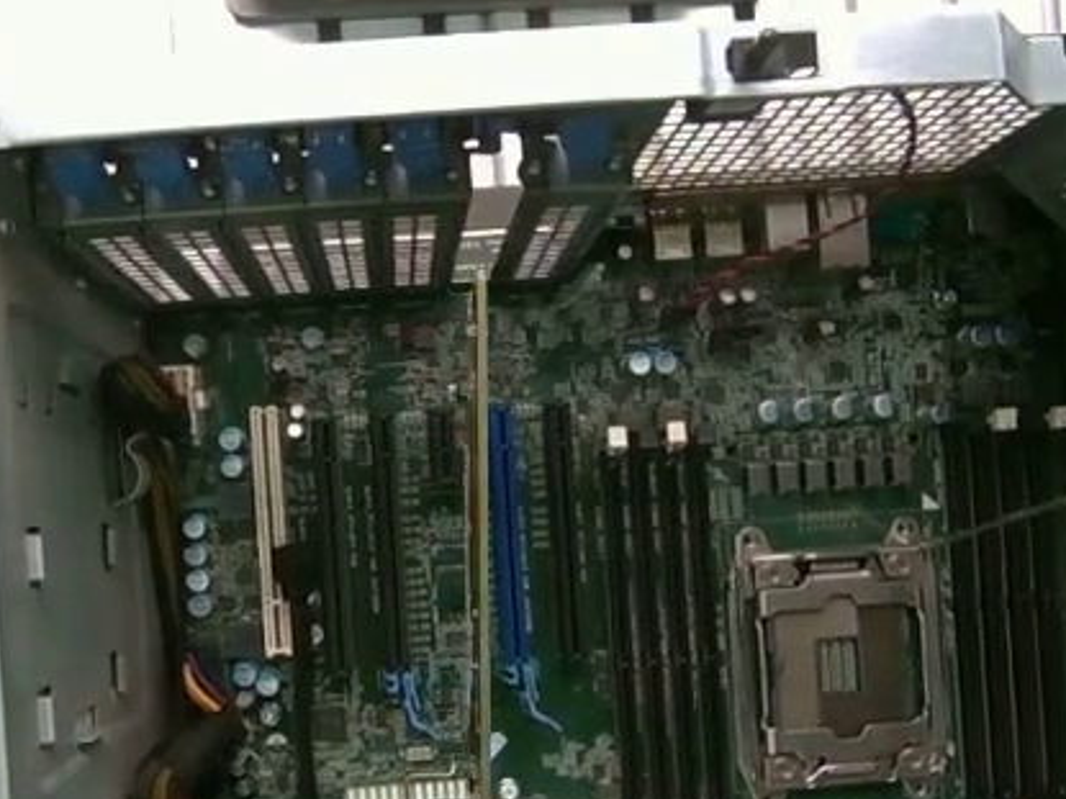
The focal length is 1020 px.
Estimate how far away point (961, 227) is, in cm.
36.0
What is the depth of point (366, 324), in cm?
36.0
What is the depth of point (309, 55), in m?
0.210
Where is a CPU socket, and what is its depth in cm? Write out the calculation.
Location: (841, 671)
Edges: (833, 551), (845, 785)
Size in the image = √((845 − 833)² + (785 − 551)²) = 234 px
Actual size ≈ 8.3 cm
Distance = focal length × actual size / size in the image = 1020 × 8.3 / 234 = 36.2 cm
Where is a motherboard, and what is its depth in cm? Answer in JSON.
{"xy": [702, 504], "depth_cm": 35.7}
